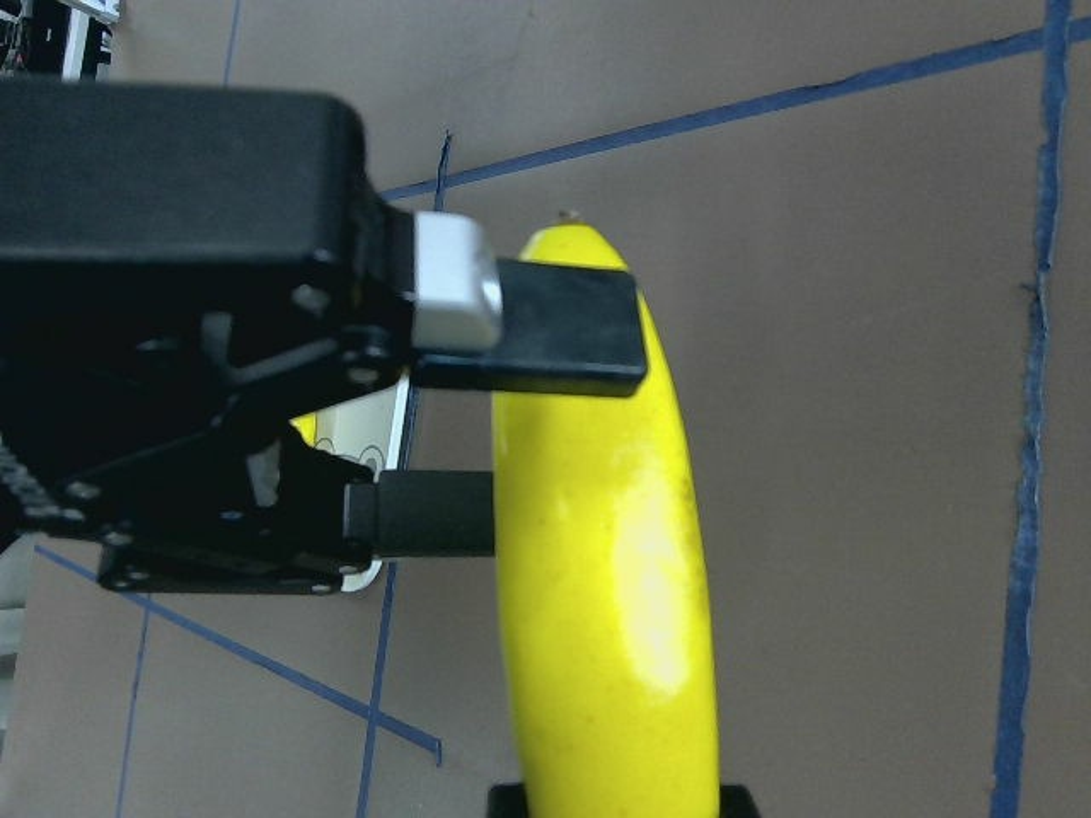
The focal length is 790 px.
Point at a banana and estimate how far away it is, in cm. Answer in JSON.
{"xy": [600, 558], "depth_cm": 13.4}
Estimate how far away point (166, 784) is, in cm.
75.7
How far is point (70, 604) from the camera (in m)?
0.975
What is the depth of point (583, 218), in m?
0.496
